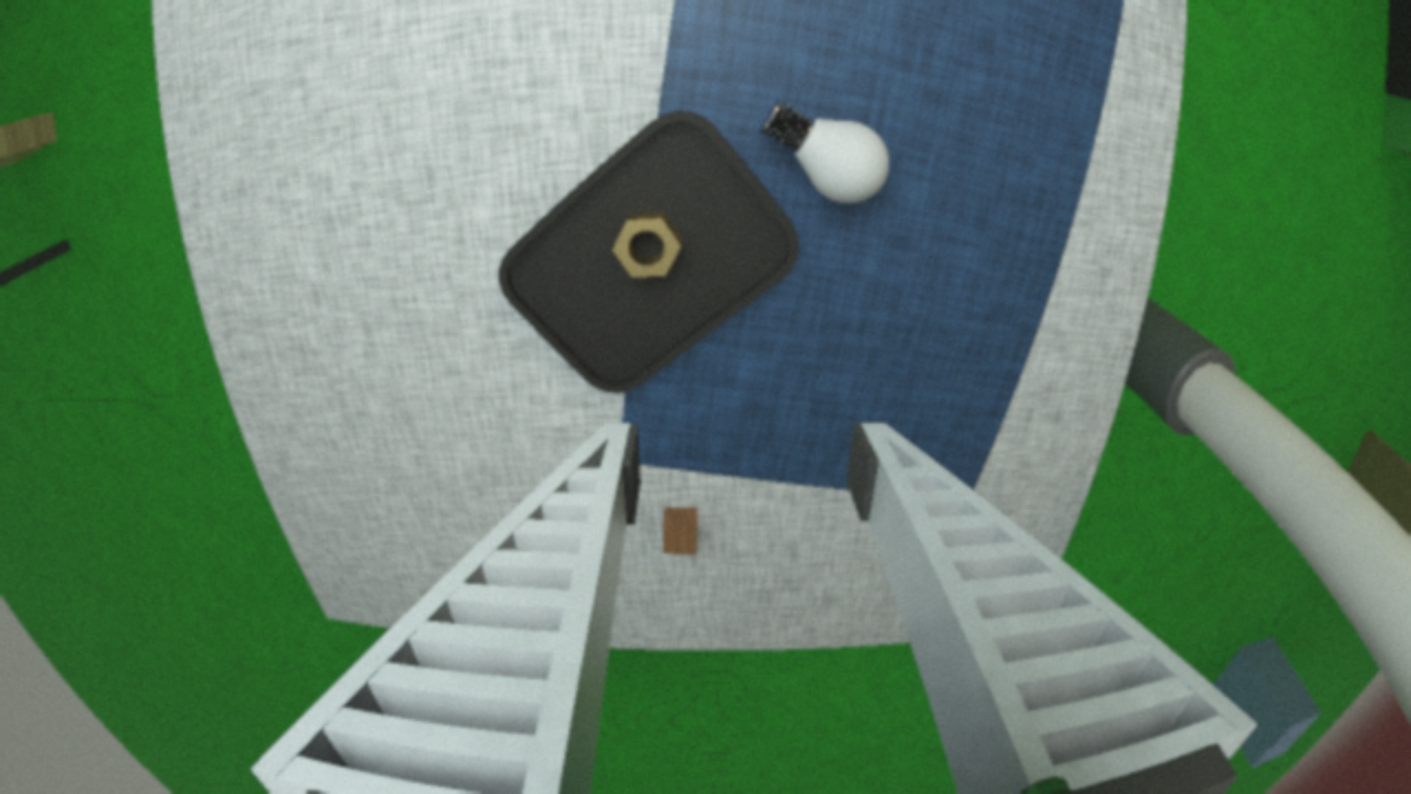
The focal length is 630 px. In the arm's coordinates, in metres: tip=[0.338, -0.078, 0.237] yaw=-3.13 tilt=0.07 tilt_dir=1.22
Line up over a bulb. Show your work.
Bulb: at (832, 153)
Going straight down, the gripper lands at: (724, 187)
Offset right in the image: about 0.062 m
Offset up in the image: about 0.030 m
Image right, in the arm's axes = (cos(yaw), sin(yaw)) = (cos(-3.13), sin(-3.13)) = (-1.000, -0.012)
Image up, in the arm's axes = (-sin(yaw), cos(yaw)) = (0.012, -1.000)
Move = offset right * image right + offset up * image up = 0.062 * (-1.000, -0.012) + 0.030 * (0.012, -1.000) = (-0.062, -0.031) m
Target = tip + move = (0.338, -0.078) + (-0.062, -0.031) = (0.276, -0.109) m
Distance to move = sqrt((-0.062)^2 + (-0.031)^2) = 0.069 m
Lined up before the move (within 0.02 m)? 0.069 >= 0.02, so no
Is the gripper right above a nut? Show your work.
Nut: at (642, 261)
Going straight down, the gripper lands at: (724, 187)
Offset right in the image: about -0.055 m
Offset up in the image: about -0.048 m
Image right, in the arm's axes = (cos(yaw), sin(yaw)) = (cos(-3.13), sin(-3.13)) = (-1.000, -0.012)
Image up, in the arm's axes = (-sin(yaw), cos(yaw)) = (0.012, -1.000)
Move = offset right * image right + offset up * image up = -0.055 * (-1.000, -0.012) + (-0.048) * (0.012, -1.000) = (0.054, 0.049) m
Target = tip + move = (0.338, -0.078) + (0.054, 0.049) = (0.392, -0.029) m
Distance to move = sqrt(0.054^2 + 0.049^2) = 0.073 m
Lined up (within 0.02 m)? 0.073 >= 0.02, so no
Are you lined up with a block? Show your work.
Block: at (680, 530)
Going straight down, the gripper lands at: (724, 187)
Offset right in the image: about -0.032 m
Offset up in the image: about -0.270 m
Image right, in the arm's axes = (cos(yaw), sin(yaw)) = (cos(-3.13), sin(-3.13)) = (-1.000, -0.012)
Image up, in the arm's axes = (-sin(yaw), cos(yaw)) = (0.012, -1.000)
Move = offset right * image right + offset up * image up = -0.032 * (-1.000, -0.012) + (-0.270) * (0.012, -1.000) = (0.029, 0.270) m
Target = tip + move = (0.338, -0.078) + (0.029, 0.270) = (0.367, 0.192) m
Distance to move = sqrt(0.029^2 + 0.270^2) = 0.272 m
Lined up (within 0.02 m)? 0.272 >= 0.02, so no
